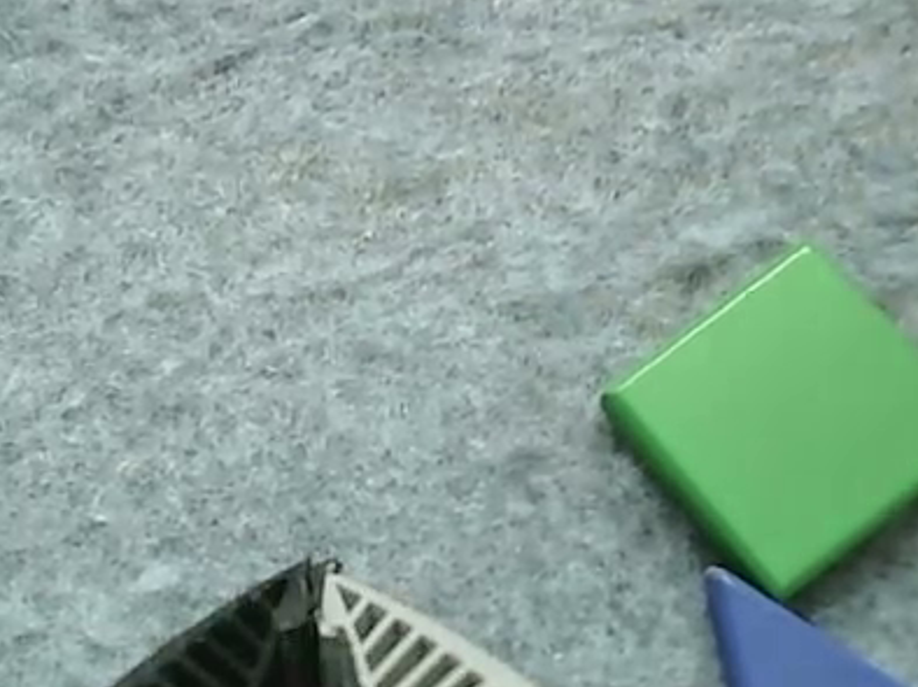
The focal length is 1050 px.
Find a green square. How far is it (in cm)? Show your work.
Pixel: (793, 418)
Endpoints: (686, 509), (898, 327)
Size in the image = sqrt((898 - 686)^2 + (509 - 327)^2) = 279 px
True size: about 3.6 cm
Distance from the camera = focal length * true size / size in the image = 1050 * 3.6 / 279 = 13.5 cm
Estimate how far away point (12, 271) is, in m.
0.17
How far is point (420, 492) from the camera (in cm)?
15.1
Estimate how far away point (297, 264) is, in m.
0.16
